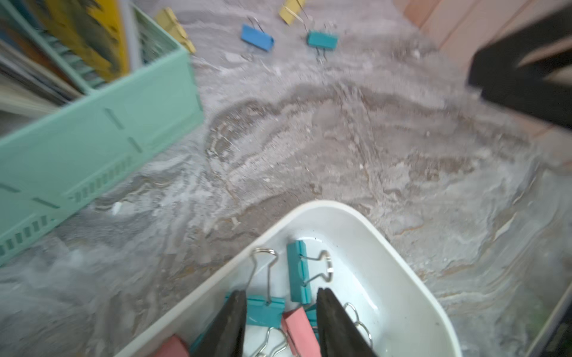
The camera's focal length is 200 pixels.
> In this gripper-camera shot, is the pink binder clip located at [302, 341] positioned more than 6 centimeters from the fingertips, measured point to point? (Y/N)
Y
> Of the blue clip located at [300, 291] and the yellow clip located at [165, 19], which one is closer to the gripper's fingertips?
The blue clip
